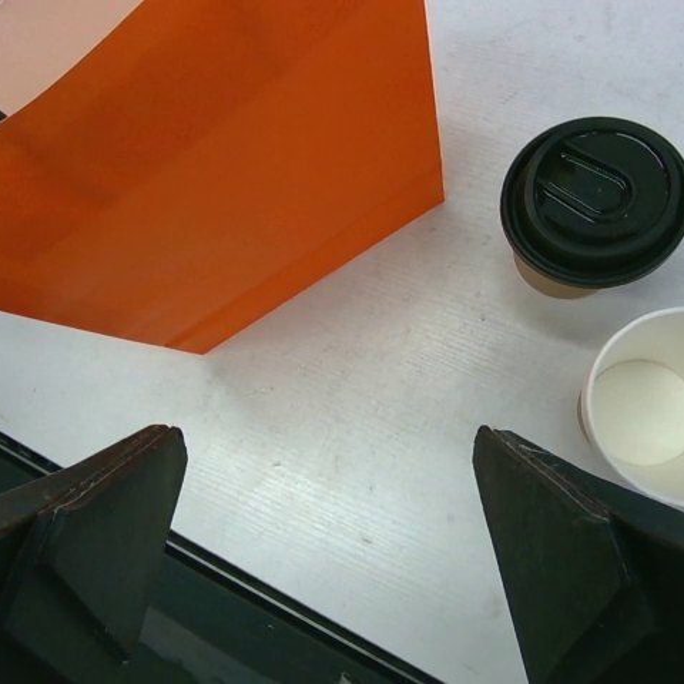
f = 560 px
**Question:** If the camera pans right, does the black round plastic lid leave the frame later or earlier than whatever is at the centre right now?
**Answer:** later

**Question:** Which way should the camera pan to push the orange bag at (232, 146) out of the frame as quickly as possible: left or right?
**Answer:** right

**Question:** Which edge of the black round plastic lid, right or left as the camera sees it, should a person grab to hold it at the end nearest the gripper?
**Answer:** left

